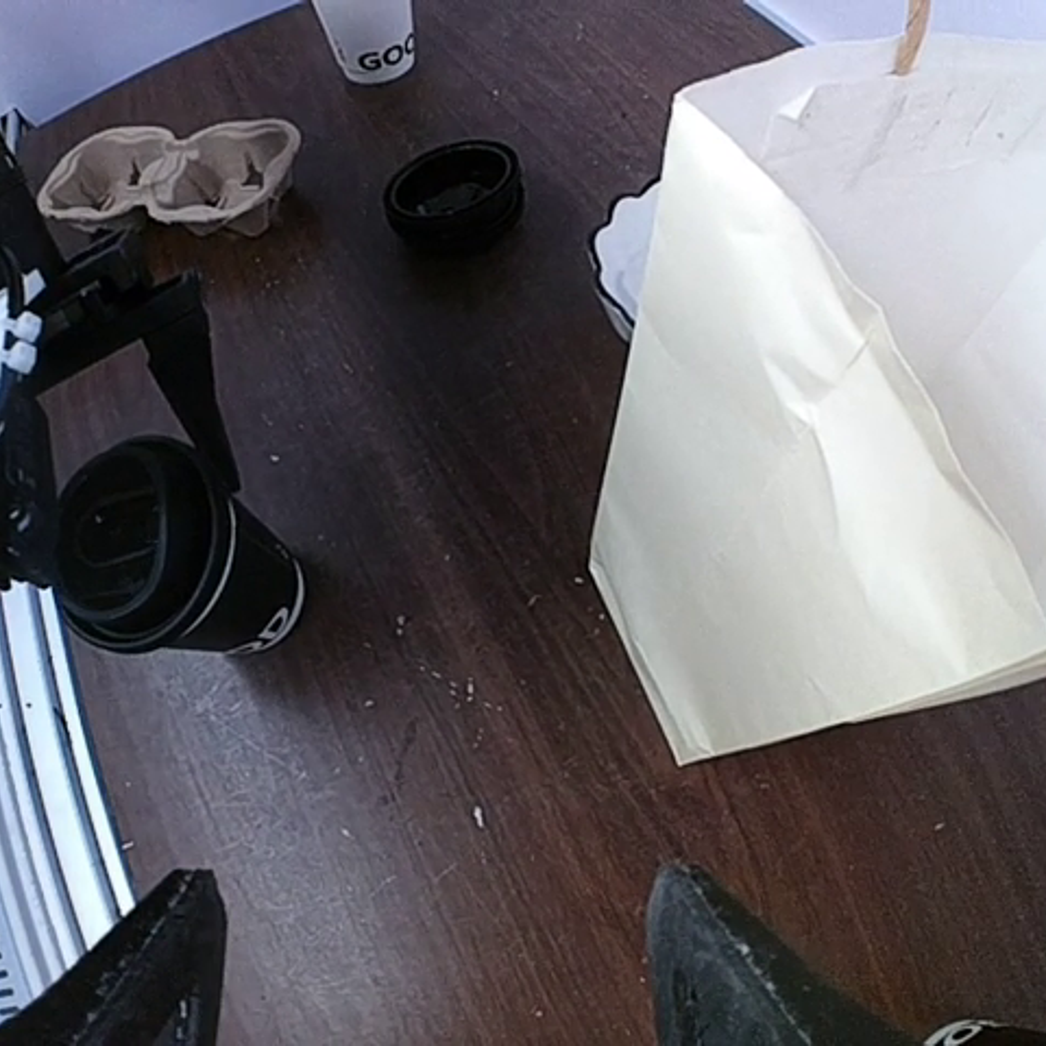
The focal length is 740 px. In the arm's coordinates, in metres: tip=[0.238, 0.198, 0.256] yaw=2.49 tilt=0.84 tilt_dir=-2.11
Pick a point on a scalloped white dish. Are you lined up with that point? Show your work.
Scalloped white dish: pixel (622, 240)
Going straight down, the gripper lands at: (504, 854)
Error right in the picture ≈ 0.088 m
Error up in the picture ≈ 0.320 m
Picture right, in the arm's axes = (cos(yaw), sin(yaw)) = (cos(2.49), sin(2.49)) = (-0.795, 0.606)
Picture up, in the arm's axes = (-sin(yaw), cos(yaw)) = (-0.606, -0.795)
Move = error right × picture right + error up × picture up = 0.088 × (-0.795, 0.606) + 0.320 × (-0.606, -0.795) = (-0.264, -0.201) m
Goal = tip + move = (0.238, 0.198) + (-0.264, -0.201) = (-0.026, -0.003) m
Distance to move = √((-0.264)² + (-0.201)²) = 0.332 m
Lined up (within 0.02 m)? 0.332 ≥ 0.02, so no
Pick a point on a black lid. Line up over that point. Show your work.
Black lid: pixel (452, 201)
Going straight down, the gripper lands at: (504, 854)
Error right in the picture ≈ -0.010 m
Error up in the picture ≈ 0.385 m
Picture right, in the arm's axes = (cos(yaw), sin(yaw)) = (cos(2.49), sin(2.49)) = (-0.795, 0.606)
Picture up, in the arm's axes = (-sin(yaw), cos(yaw)) = (-0.606, -0.795)
Move = error right × picture right + error up × picture up = -0.010 × (-0.795, 0.606) + 0.385 × (-0.606, -0.795) = (-0.225, -0.312) m
Goal = tip + move = (0.238, 0.198) + (-0.225, -0.312) = (0.013, -0.114) m
Distance to move = √((-0.225)² + (-0.312)²) = 0.385 m
Lined up to begin with (within 0.02 m)? 0.385 ≥ 0.02, so no
